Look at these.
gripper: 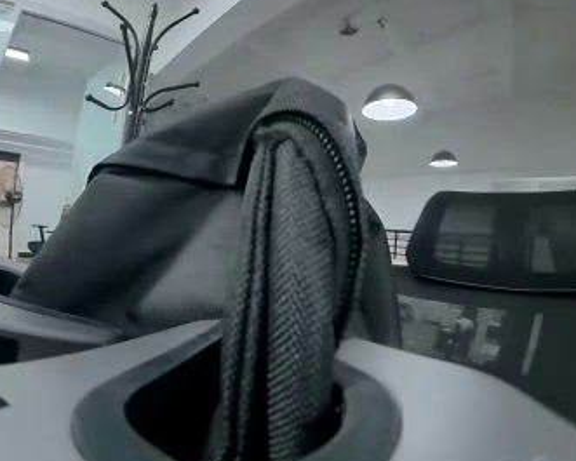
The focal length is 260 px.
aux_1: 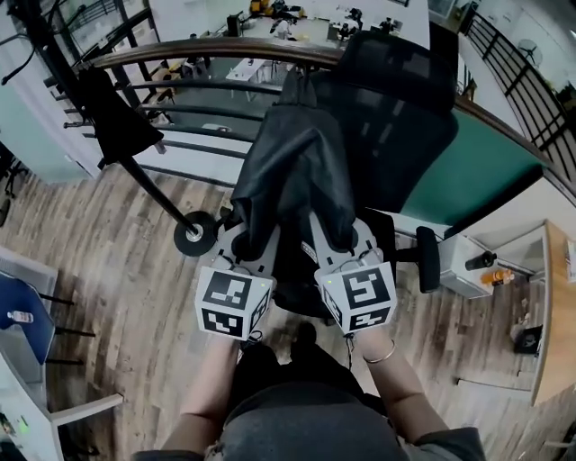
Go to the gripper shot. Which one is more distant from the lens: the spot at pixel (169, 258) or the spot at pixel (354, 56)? the spot at pixel (354, 56)
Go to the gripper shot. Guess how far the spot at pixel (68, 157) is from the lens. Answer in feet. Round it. roughly 10 feet
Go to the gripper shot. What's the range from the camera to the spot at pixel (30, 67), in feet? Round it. roughly 7 feet
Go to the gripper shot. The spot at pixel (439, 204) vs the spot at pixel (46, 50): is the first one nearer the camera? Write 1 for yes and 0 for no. 1
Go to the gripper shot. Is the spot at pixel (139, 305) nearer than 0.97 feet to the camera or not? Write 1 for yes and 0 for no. 1
